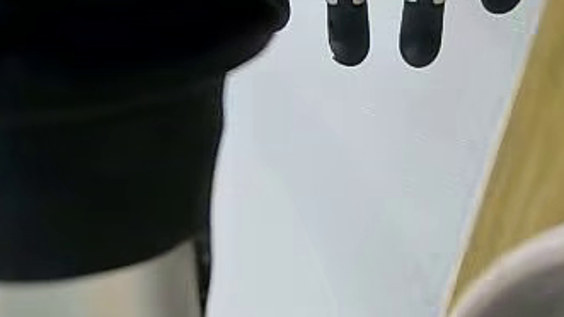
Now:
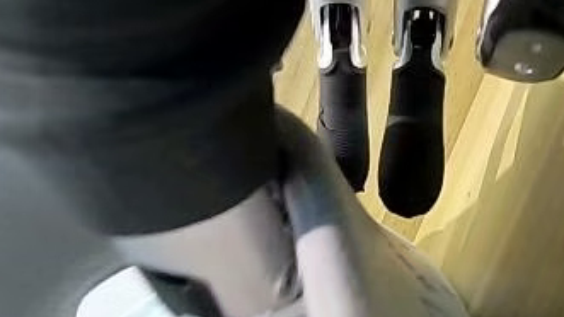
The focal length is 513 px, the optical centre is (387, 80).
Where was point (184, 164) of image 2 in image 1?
on the gripper
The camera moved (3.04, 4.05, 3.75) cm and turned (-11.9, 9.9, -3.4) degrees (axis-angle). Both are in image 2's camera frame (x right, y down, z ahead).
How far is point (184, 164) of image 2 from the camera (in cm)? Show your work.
In image 1: it moves with the camera, so can't triangulate
Depth ≈ 6.1 cm
